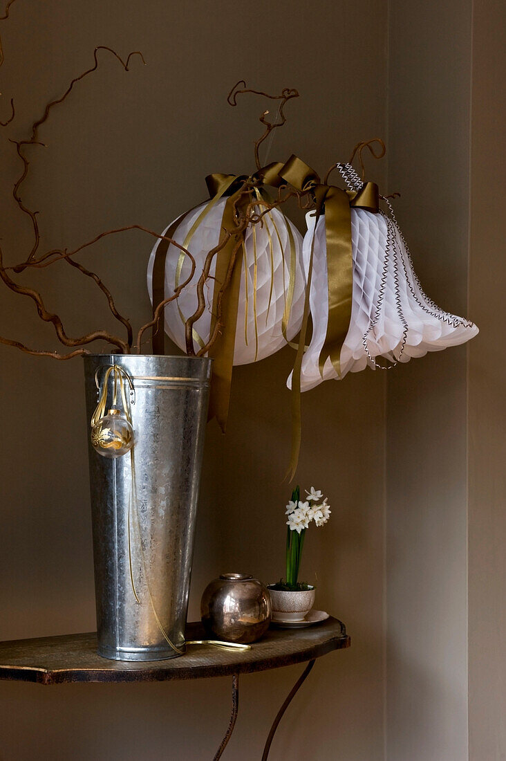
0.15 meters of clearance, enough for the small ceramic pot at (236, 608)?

Yes.

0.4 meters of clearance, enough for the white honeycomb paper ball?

Yes.

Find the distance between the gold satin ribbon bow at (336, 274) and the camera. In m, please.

1.68 meters.

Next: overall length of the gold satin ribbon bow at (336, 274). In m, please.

0.44 meters.

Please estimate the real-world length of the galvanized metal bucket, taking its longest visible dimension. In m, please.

0.40 meters.

